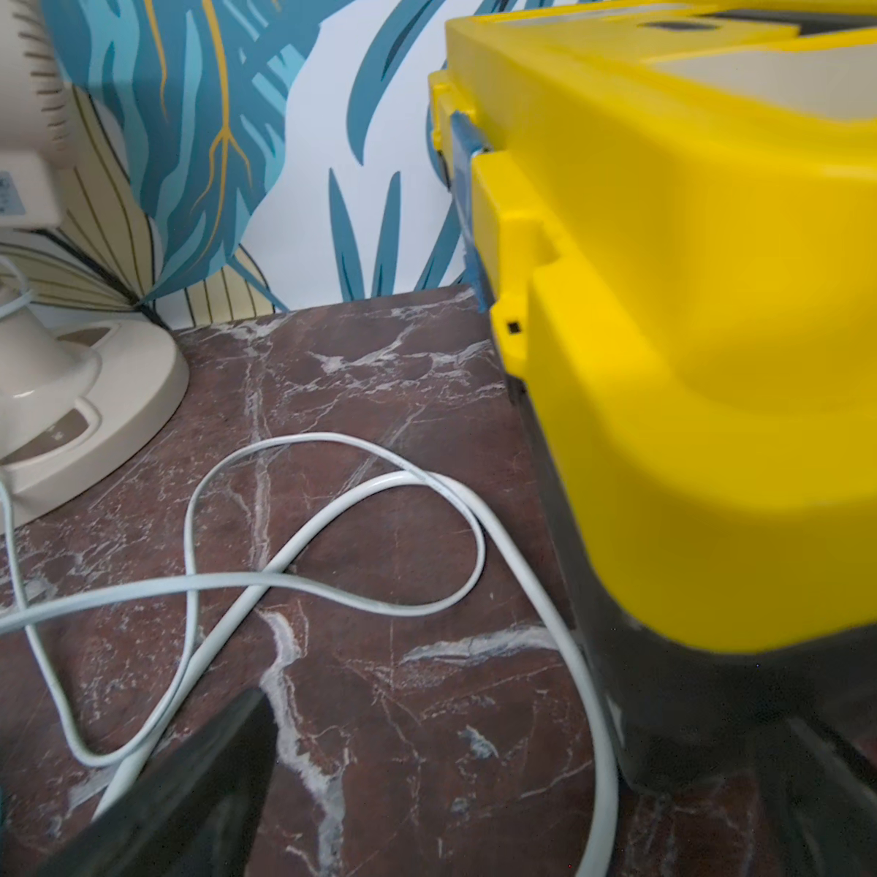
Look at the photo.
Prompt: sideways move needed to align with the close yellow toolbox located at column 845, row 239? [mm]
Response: 32 mm to the right.

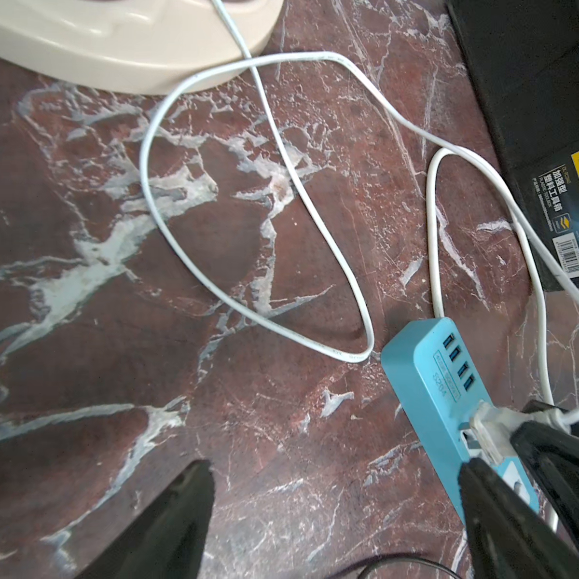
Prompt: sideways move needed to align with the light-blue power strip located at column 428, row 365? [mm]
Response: 58 mm to the right.

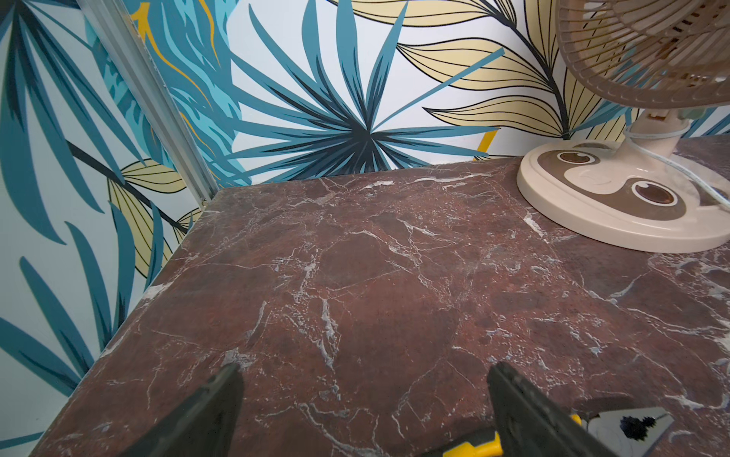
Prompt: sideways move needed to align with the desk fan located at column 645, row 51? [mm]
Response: 250 mm to the right.

